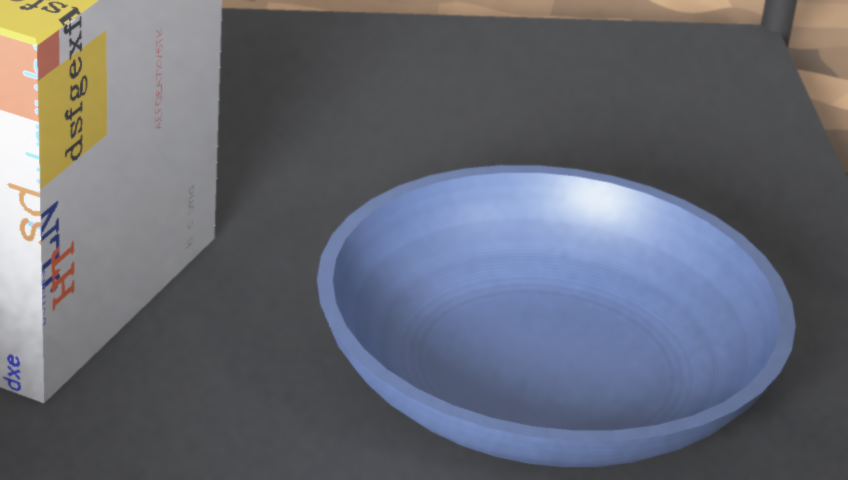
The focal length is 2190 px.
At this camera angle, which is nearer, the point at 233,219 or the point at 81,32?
the point at 81,32

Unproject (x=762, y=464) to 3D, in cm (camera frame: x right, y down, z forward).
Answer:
(6.4, 4.3, 41.7)

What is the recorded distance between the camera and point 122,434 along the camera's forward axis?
40.9 centimetres

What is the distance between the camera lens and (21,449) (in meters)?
0.403

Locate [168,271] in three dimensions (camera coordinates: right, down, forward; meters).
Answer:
(-0.052, 0.006, 0.448)

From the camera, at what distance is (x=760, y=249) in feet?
1.573

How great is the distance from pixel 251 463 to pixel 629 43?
7.67 inches

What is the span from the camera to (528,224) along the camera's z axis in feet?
1.501

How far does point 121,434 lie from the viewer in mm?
409

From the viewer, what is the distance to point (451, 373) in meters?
0.426

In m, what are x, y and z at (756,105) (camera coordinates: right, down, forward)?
(0.081, -0.033, 0.533)

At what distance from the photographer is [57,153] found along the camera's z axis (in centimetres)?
38.9

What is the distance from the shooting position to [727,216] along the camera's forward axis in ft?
1.607

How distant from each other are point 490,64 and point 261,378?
14.2 cm

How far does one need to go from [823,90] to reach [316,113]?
0.136 metres

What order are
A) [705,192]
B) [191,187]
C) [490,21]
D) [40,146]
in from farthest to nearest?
[490,21] > [705,192] > [191,187] > [40,146]

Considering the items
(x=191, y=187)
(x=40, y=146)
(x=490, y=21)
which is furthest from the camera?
(x=490, y=21)

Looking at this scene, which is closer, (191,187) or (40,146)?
(40,146)

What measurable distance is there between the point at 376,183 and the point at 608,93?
74 mm

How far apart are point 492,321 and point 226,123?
9.8cm

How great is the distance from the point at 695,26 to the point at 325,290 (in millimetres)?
187

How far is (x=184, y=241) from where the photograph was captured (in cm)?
45.1

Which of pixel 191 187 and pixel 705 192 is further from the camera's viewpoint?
pixel 705 192
